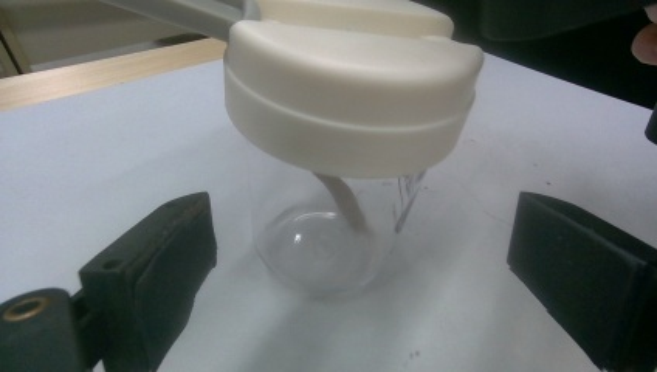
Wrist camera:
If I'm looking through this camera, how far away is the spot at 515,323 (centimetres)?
16.4 centimetres

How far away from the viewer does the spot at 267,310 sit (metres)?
0.154 metres

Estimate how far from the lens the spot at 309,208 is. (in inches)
8.1 inches

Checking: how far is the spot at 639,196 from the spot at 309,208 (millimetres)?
251 millimetres

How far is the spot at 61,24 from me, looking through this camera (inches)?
44.6 inches

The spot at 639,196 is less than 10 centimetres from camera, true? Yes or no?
No

